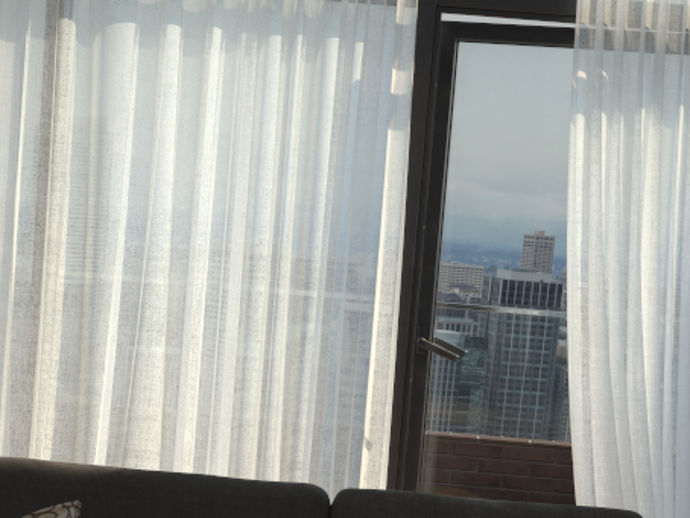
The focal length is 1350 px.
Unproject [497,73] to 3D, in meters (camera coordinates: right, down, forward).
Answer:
(0.51, -0.62, 4.58)

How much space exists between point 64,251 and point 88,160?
29 centimetres

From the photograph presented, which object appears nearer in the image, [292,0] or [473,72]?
[292,0]

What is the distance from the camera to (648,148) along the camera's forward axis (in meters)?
4.11

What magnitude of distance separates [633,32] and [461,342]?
121 centimetres

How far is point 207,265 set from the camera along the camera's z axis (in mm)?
4205

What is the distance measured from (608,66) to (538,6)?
35 cm

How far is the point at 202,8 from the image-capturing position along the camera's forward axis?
4149 mm

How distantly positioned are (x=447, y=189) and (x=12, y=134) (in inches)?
56.6

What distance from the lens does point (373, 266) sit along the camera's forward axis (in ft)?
14.1

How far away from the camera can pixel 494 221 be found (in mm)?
4587

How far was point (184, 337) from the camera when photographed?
4179 millimetres

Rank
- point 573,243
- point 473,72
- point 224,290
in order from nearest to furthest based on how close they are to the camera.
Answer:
point 573,243
point 224,290
point 473,72

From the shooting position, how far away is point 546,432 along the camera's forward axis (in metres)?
4.56

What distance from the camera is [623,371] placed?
3.98m

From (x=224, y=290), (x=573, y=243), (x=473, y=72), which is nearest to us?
(x=573, y=243)

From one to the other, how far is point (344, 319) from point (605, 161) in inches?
36.8

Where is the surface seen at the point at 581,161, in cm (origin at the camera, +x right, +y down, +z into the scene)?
(72, -30, 414)

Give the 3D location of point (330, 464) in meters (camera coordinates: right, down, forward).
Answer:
(-0.05, 0.66, 4.32)

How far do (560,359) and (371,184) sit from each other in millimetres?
932

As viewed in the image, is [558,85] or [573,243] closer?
[573,243]

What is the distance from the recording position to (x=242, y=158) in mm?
4176

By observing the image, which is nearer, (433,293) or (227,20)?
(227,20)
